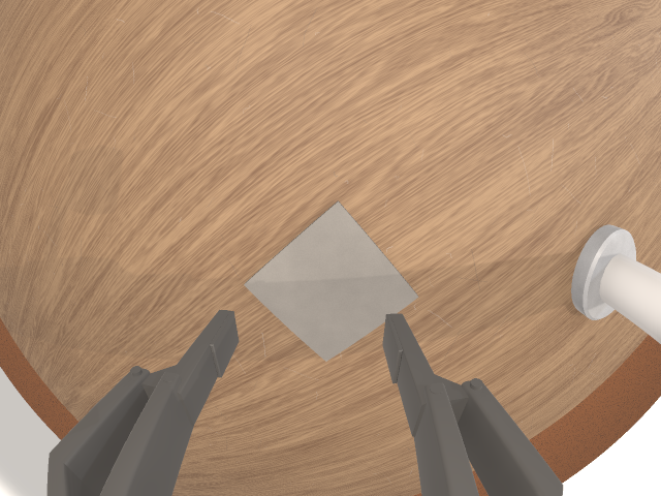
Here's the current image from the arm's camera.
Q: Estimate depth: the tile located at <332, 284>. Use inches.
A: 7.1
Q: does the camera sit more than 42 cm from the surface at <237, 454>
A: no
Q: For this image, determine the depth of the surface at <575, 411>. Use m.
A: 1.238
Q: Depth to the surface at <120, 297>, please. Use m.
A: 0.197
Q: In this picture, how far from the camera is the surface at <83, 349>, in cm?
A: 22.3
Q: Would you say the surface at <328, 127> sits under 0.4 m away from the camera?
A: yes
